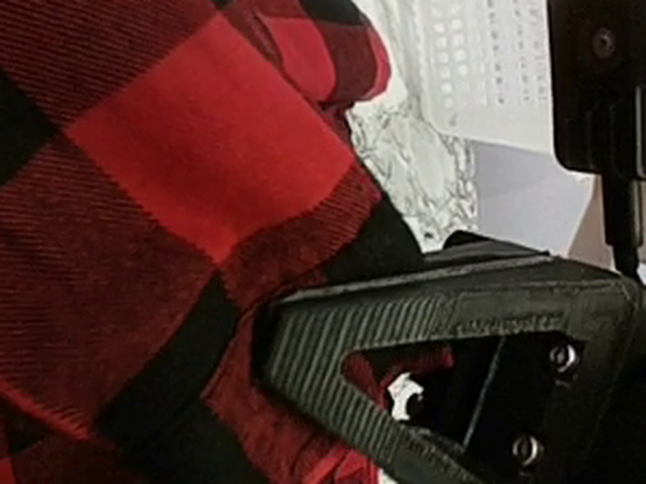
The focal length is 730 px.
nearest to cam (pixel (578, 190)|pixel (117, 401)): pixel (117, 401)
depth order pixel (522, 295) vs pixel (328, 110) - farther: pixel (328, 110)
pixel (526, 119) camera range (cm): 44.4
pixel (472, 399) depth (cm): 15.9
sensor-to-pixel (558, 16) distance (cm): 17.1
